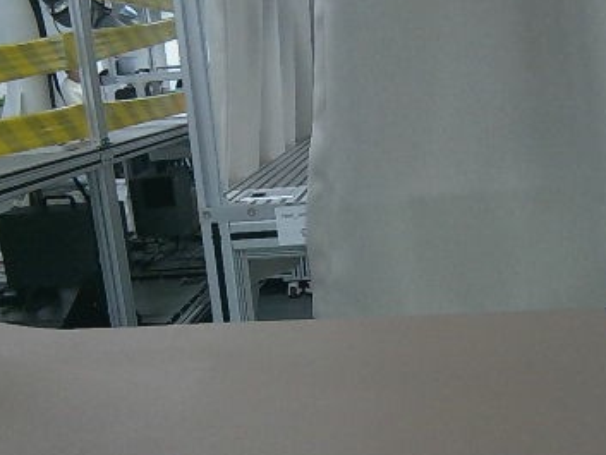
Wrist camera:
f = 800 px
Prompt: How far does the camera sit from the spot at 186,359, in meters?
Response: 0.432 meters

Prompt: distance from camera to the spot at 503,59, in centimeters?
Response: 96.7 centimeters

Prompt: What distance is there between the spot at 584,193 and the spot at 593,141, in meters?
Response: 0.062 meters

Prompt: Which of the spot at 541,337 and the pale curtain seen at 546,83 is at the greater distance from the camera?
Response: the pale curtain seen at 546,83

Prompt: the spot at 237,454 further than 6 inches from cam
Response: yes

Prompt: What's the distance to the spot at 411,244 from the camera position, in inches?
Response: 40.8 inches

